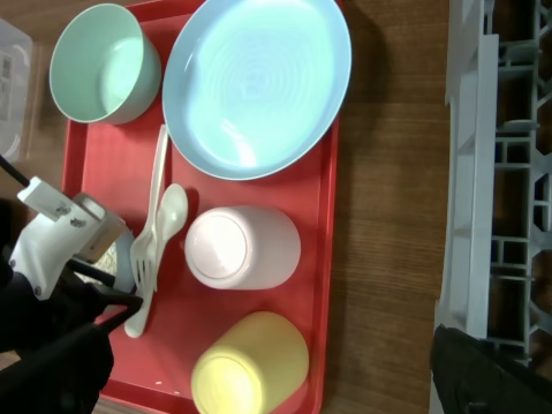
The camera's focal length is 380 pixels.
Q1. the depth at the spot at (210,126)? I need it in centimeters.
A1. 36.0

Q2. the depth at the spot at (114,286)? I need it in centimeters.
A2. 34.5

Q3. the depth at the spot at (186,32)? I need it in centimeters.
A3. 36.0

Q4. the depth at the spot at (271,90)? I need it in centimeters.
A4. 34.2

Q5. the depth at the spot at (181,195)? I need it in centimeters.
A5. 35.6

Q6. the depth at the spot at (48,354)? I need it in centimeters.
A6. 7.1

